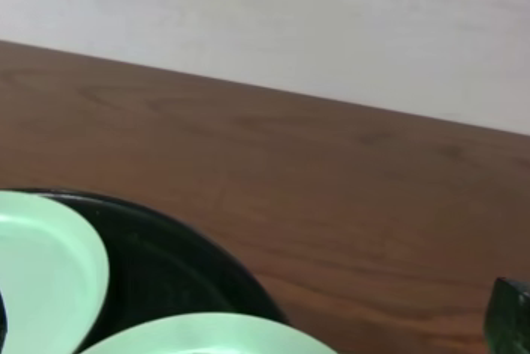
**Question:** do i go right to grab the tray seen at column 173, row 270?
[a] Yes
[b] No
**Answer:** b

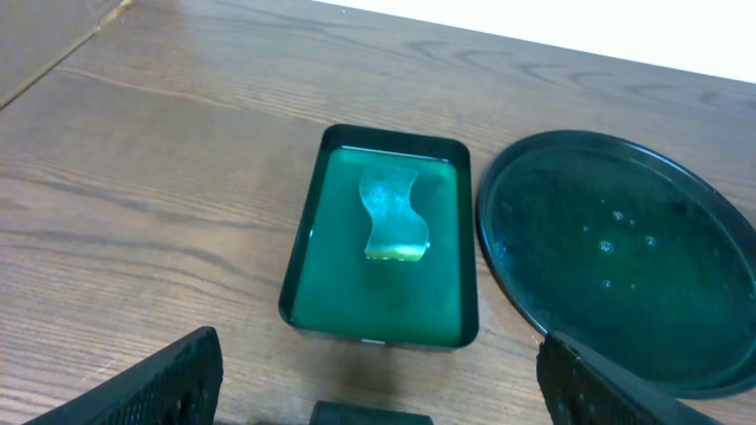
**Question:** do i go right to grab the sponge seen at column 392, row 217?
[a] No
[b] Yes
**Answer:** b

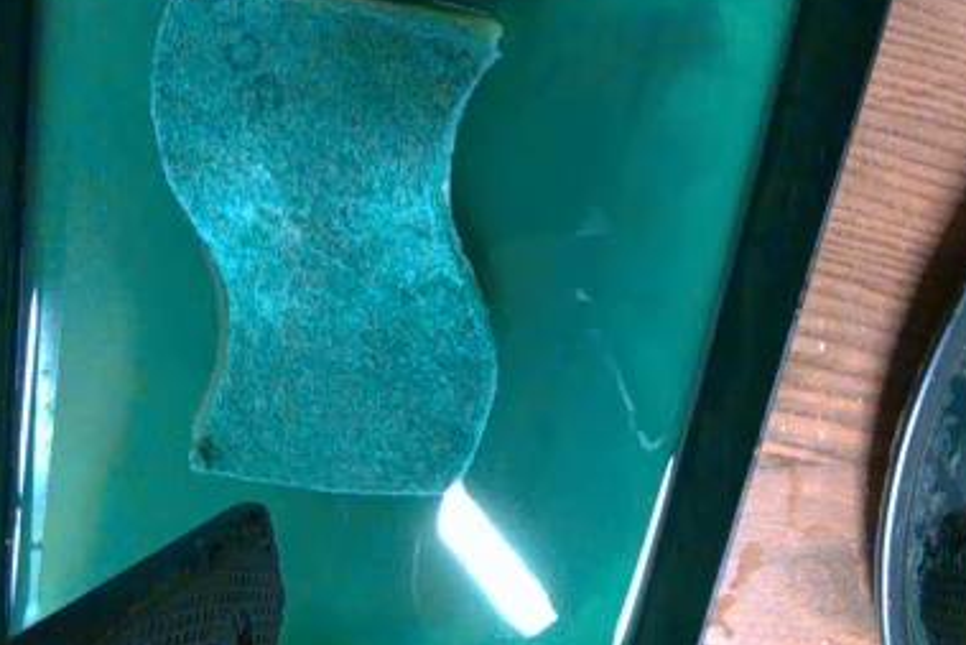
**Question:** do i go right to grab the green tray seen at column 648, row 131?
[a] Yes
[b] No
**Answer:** a

